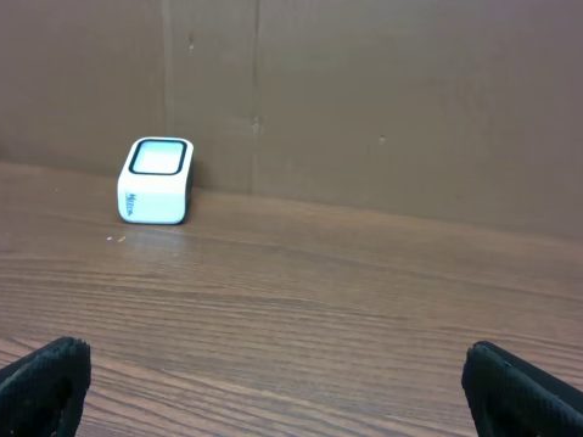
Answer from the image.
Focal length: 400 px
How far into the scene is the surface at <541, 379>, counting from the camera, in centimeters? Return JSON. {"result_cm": 7.3}
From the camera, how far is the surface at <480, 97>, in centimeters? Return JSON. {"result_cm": 53.8}
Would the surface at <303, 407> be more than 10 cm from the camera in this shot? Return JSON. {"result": true}
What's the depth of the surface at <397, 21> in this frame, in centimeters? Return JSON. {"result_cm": 51.9}
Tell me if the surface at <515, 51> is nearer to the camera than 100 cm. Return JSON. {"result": true}
